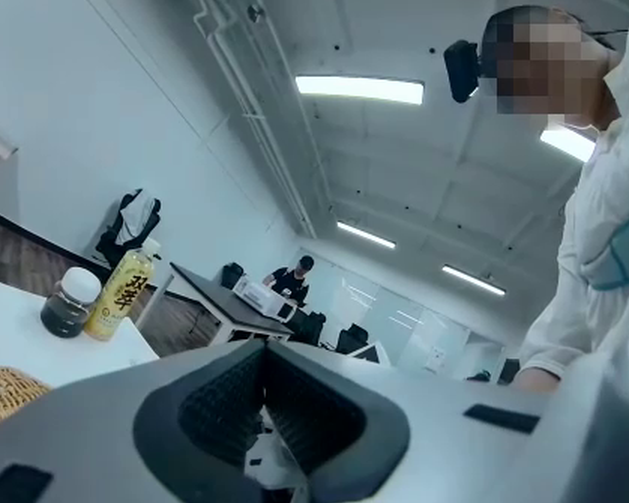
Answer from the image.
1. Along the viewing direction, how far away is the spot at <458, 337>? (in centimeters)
I'd estimate 460.0 centimeters.
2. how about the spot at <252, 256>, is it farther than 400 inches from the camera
No.
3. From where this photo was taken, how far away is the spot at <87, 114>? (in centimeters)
118.7 centimeters, roughly.
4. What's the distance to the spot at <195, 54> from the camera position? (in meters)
1.819 meters.
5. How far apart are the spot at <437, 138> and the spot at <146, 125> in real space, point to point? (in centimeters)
About 354.5 centimeters.
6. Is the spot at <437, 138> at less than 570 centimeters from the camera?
Yes.
